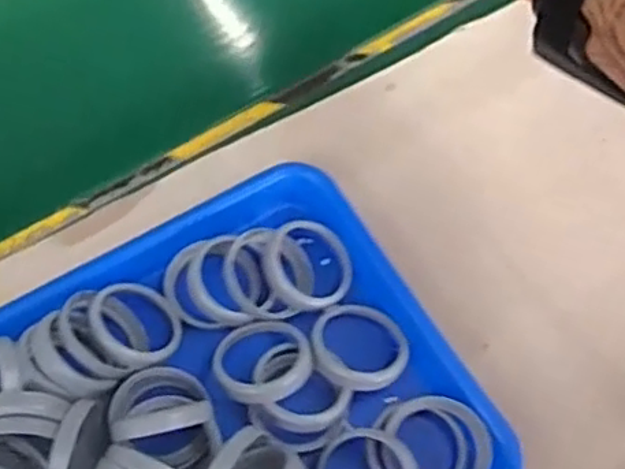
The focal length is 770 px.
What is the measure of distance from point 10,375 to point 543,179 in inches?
14.89

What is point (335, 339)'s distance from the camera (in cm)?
49.2

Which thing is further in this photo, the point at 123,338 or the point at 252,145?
the point at 252,145

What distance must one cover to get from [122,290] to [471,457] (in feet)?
0.773

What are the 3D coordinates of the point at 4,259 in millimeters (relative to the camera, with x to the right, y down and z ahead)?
(-212, 17, 510)

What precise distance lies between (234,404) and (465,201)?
0.719 feet

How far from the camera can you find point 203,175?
0.546 m

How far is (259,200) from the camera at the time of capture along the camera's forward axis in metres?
0.514

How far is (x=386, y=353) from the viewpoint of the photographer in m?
0.482

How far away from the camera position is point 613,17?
0.354 m

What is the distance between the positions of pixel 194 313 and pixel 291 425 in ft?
0.318

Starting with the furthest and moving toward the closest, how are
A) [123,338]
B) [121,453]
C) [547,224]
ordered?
[547,224]
[123,338]
[121,453]

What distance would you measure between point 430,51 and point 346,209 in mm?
156

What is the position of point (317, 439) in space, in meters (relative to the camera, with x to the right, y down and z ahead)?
(0.003, 0.123, 0.457)

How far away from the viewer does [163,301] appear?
490mm

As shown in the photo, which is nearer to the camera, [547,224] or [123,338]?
[123,338]

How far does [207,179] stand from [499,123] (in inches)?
8.36

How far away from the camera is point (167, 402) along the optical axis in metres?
0.424

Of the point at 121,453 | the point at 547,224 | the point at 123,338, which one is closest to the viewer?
the point at 121,453

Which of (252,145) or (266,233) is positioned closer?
(266,233)

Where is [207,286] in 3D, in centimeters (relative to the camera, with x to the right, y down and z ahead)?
(-6.9, 3.4, 49.4)

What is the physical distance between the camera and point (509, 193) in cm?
55.8

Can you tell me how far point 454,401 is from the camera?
466 mm
